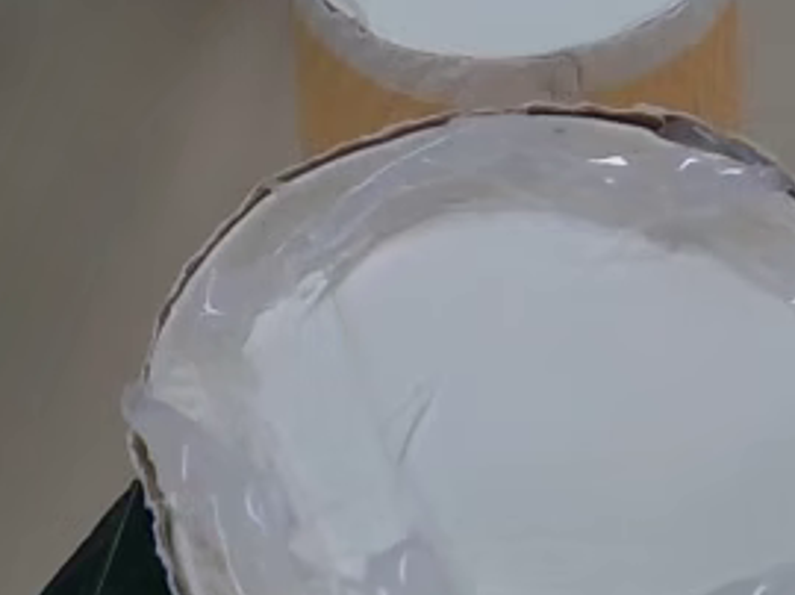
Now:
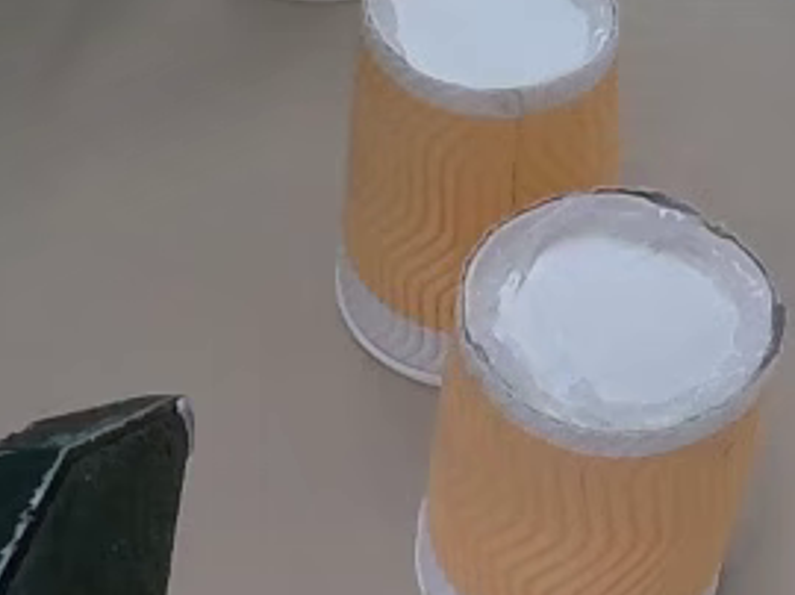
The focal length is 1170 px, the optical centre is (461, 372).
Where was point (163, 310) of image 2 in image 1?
[70, 460]
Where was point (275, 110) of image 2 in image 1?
[225, 146]
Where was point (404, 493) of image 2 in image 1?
out of view
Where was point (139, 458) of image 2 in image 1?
on the gripper
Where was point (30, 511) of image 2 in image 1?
on the gripper
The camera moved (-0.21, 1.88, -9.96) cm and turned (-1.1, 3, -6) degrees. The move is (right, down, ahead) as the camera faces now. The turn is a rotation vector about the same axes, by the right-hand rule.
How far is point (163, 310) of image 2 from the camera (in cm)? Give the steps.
Same point in image 1: (70, 460)
Lens distortion: small
Corrected for the turn = (70, 460) rotated by (1.1, -3, 6) degrees = (-5, 394)
Disparity in x = -5 - 163 = -168 px
Pixels from centre = -5 - 461 = -466 px
Depth = (focal length * move right - pixels from centre * move ahead) / disparity = (1170 * (-0.21) - (-466) * (-9.96)) / (-168) = (-245.7 - 4641.36) / (-168) = -4887.06 / (-168) = 29.1 cm
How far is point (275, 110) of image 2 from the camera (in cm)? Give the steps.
Same point in image 1: (225, 146)
Lens distortion: small
Corrected for the turn = (225, 146) rotated by (1.1, -3, 6) degrees = (186, 93)
Disparity in x = 186 - 275 = -89 px
Pixels from centre = 186 - 461 = -275 px
Depth = (focal length * move right - pixels from centre * move ahead) / disparity = (1170 * (-0.21) - (-275) * (-9.96)) / (-89) = (-245.7 - 2739) / (-89) = -2984.7 / (-89) = 33.5 cm
